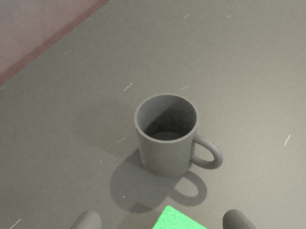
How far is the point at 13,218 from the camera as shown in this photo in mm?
295

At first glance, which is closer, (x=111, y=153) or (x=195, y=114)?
(x=195, y=114)

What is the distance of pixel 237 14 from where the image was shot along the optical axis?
56.7cm

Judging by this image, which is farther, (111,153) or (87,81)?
(87,81)

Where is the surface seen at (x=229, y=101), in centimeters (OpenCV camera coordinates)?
(12.2, -2.2, 39.7)

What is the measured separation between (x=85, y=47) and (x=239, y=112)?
1.087 feet

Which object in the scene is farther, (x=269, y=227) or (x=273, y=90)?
(x=273, y=90)

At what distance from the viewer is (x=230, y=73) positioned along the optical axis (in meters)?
0.44

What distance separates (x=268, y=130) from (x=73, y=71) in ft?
1.14

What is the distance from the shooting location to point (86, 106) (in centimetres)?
40.7

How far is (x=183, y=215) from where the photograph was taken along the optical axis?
254 millimetres

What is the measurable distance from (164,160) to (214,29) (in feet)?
1.18

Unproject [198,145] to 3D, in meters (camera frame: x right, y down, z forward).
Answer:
(0.063, 0.043, 0.346)

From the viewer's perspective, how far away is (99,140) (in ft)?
1.19

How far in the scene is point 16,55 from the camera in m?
0.59

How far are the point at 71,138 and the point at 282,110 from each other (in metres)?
0.32

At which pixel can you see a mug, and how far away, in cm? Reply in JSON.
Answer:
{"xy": [171, 126], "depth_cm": 35.0}

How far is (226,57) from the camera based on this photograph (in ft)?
1.54
